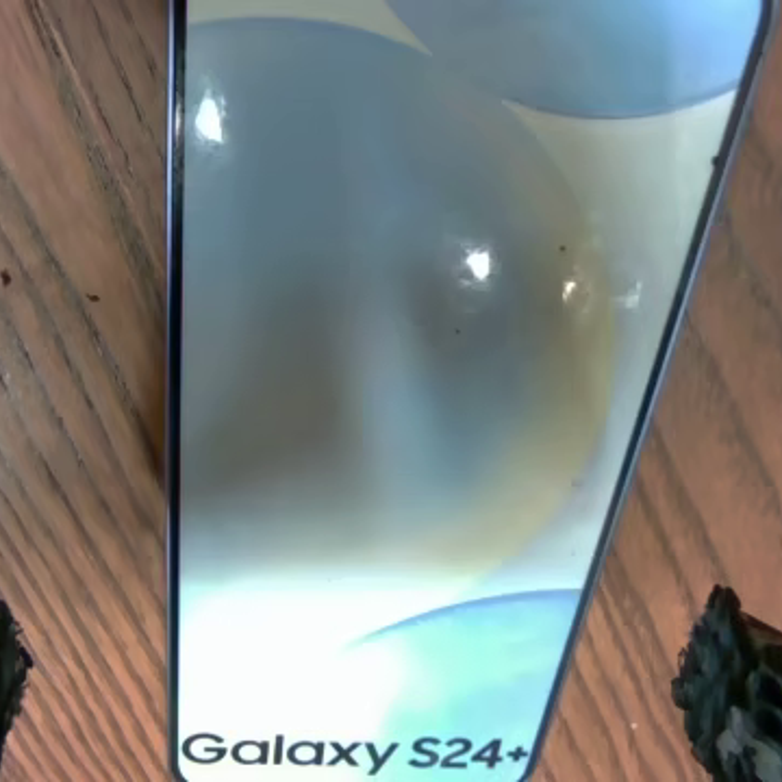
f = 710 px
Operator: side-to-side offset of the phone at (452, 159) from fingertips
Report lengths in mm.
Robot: 13 right
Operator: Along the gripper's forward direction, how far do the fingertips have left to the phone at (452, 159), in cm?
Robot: 2.7
